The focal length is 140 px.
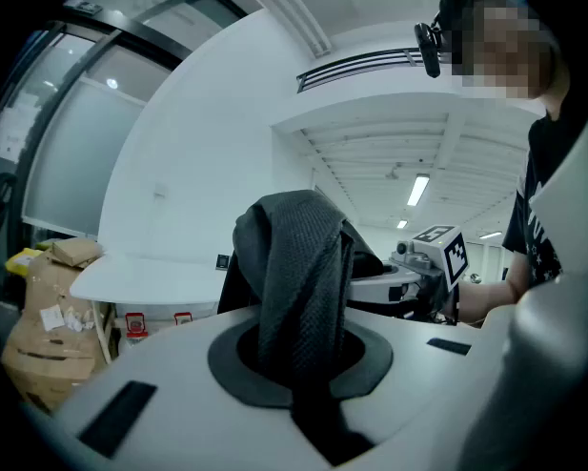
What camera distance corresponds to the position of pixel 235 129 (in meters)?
1.122

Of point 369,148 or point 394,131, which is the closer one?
point 394,131

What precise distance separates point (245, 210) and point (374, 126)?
1781mm

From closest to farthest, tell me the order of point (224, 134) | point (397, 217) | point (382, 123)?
point (224, 134)
point (382, 123)
point (397, 217)

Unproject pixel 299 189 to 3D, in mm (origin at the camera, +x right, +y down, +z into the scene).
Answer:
(88, -717, 2160)

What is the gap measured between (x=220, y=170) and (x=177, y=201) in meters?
0.453

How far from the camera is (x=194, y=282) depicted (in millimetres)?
1036

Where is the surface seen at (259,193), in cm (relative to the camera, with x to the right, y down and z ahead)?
(-37.9, -46.9, 152.6)

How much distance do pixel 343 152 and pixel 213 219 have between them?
206.4 centimetres

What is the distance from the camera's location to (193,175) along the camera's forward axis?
3.072ft

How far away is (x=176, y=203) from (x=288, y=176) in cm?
140.1

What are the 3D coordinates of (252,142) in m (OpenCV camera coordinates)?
(-0.435, -0.966, 1.307)

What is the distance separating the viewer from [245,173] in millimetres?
1324

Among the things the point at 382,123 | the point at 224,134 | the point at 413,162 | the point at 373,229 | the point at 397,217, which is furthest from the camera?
the point at 373,229

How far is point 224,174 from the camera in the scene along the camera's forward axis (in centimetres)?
115.1

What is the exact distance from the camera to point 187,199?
93.1cm

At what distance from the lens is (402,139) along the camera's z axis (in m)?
1.343

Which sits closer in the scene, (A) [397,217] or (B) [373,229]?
(A) [397,217]

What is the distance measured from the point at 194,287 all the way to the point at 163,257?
0.364m

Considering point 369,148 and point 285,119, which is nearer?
point 285,119

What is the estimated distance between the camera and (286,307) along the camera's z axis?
96mm

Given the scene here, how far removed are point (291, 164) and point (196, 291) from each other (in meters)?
1.873

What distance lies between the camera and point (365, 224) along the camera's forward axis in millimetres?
5446
